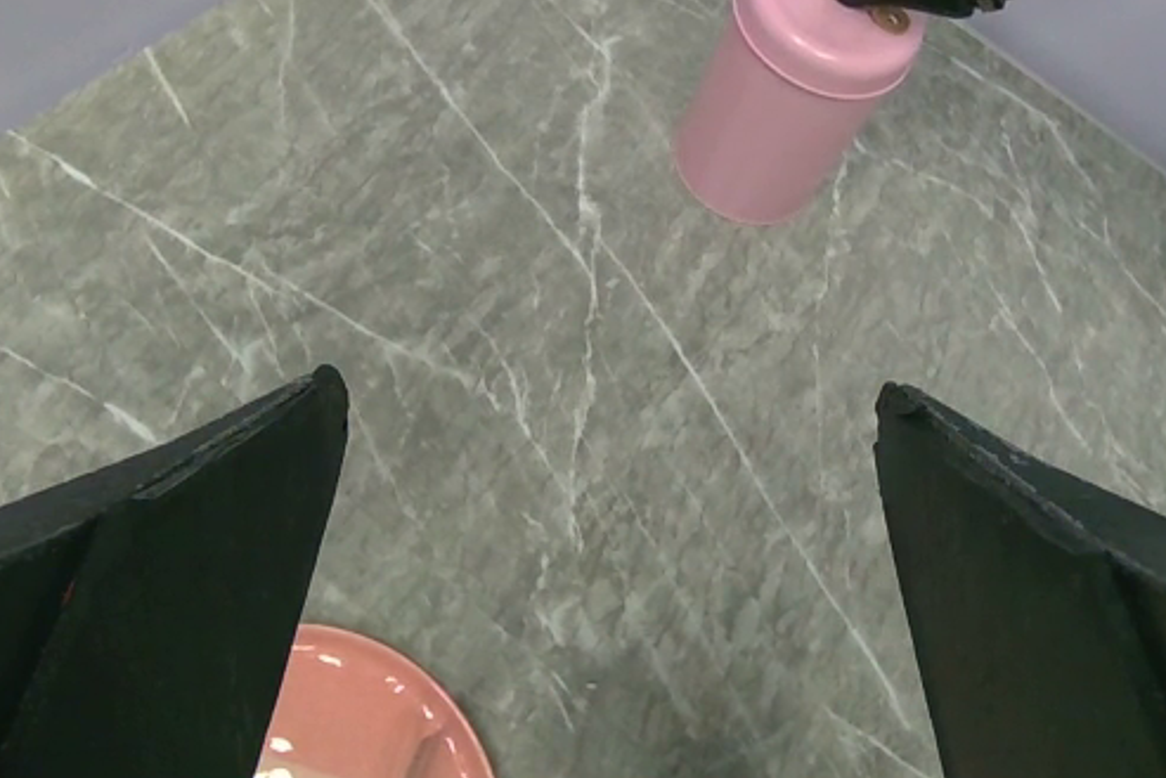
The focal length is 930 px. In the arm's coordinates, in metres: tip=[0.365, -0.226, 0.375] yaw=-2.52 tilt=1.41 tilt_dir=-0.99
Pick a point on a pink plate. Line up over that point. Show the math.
Pink plate: at (372, 762)
Where the gripper would land: (469, 684)
Offset right in the image: about -0.041 m
Offset up in the image: about -0.036 m
Image right, in the arm's axes = (cos(yaw), sin(yaw)) = (cos(-2.52), sin(-2.52)) = (-0.813, -0.582)
Image up, in the arm's axes = (-sin(yaw), cos(yaw)) = (0.582, -0.813)
Move = offset right * image right + offset up * image up = -0.041 * (-0.813, -0.582) + (-0.036) * (0.582, -0.813) = (0.012, 0.053) m
New position = tip + move = (0.365, -0.226) + (0.012, 0.053) = (0.377, -0.173) m
Distance to move = sqrt(0.012^2 + 0.053^2) = 0.054 m
Already lined up (within 0.02 m)? 0.054 >= 0.02, so no
